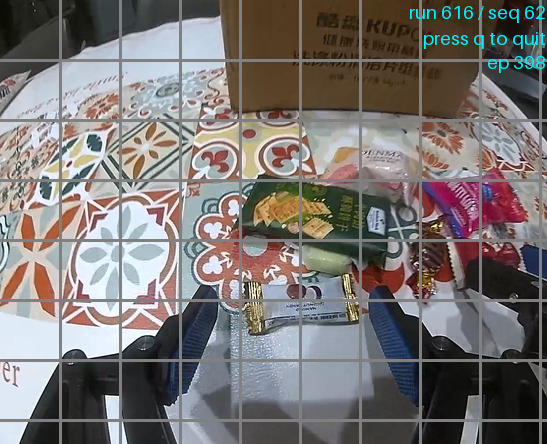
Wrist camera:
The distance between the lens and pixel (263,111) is 0.23 m.
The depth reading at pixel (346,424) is 0.10 m.
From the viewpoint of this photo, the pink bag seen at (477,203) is 0.14 m away.
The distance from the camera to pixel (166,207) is 0.17 m.
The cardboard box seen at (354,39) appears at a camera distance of 0.16 m.
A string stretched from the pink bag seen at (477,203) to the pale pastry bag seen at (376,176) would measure 0.08 m.
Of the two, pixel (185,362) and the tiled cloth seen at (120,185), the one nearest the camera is pixel (185,362).
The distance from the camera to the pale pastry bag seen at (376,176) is 0.16 m.
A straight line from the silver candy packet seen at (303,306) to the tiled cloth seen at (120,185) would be 0.16 m long.
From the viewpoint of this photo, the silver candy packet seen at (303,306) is 0.13 m away.
